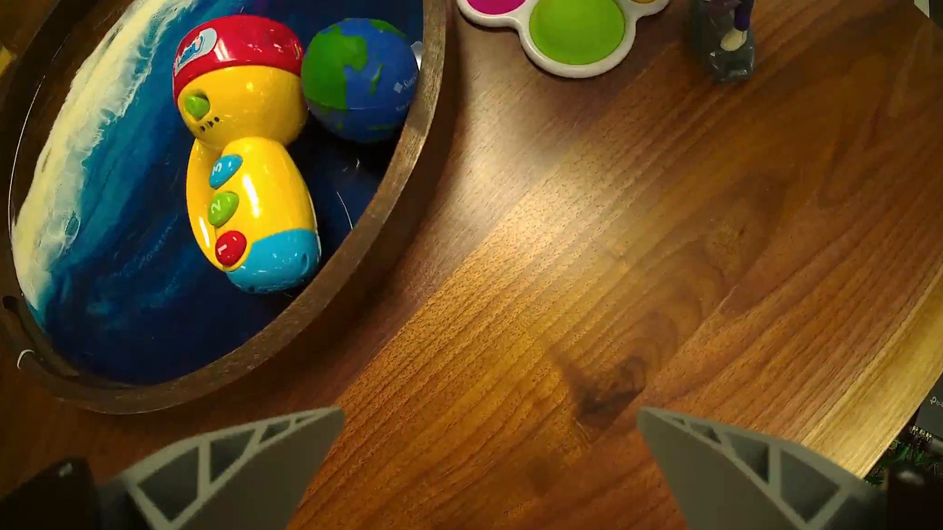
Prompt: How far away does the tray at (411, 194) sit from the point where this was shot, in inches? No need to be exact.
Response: Approximately 9 inches.

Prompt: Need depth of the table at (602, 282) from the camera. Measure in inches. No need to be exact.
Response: The depth is 10 inches.

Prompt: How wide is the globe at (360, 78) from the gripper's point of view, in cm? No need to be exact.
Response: About 6 centimetres across.

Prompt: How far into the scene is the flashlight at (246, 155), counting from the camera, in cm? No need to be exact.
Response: Maybe 22 centimetres.

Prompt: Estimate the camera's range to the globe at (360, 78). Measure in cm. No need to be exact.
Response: About 21 centimetres.

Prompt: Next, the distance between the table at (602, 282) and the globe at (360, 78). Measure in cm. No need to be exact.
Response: Close to 17 centimetres.

